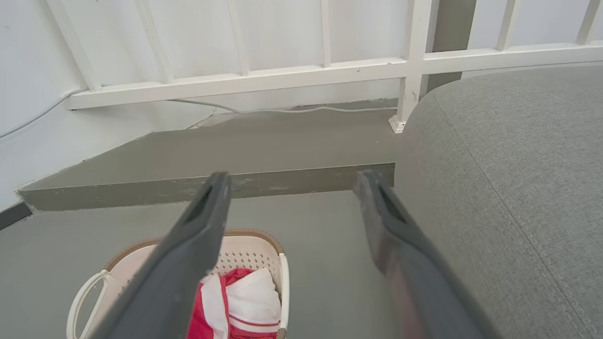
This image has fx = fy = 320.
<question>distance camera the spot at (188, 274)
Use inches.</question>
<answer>3.0</answer>
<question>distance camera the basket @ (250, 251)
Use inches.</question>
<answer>21.1</answer>
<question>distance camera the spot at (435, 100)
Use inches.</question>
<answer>17.9</answer>
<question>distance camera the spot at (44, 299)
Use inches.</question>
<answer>23.6</answer>
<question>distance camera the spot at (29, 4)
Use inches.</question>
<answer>24.7</answer>
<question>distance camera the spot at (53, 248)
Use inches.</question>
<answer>27.8</answer>
